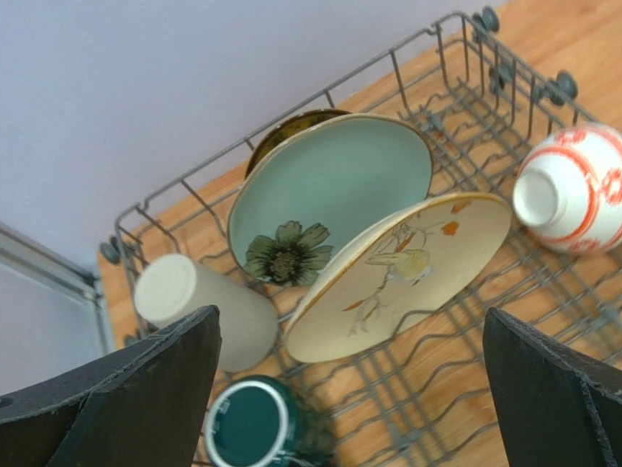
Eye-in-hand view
Hey, quick one: is the green plate at (341,179) or the cream plate at (416,260) farther from the gripper's fingertips? Answer in JSON.

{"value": "green plate"}

To put the cream plate at (416,260) at the bowl at (589,187), which way in the frame must it move? Answer with up or down. Answer in JSON.

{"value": "up"}

right or left: where does the cream plate at (416,260) have to go to get to the bowl at (589,187)? Answer in JSON.

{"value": "right"}

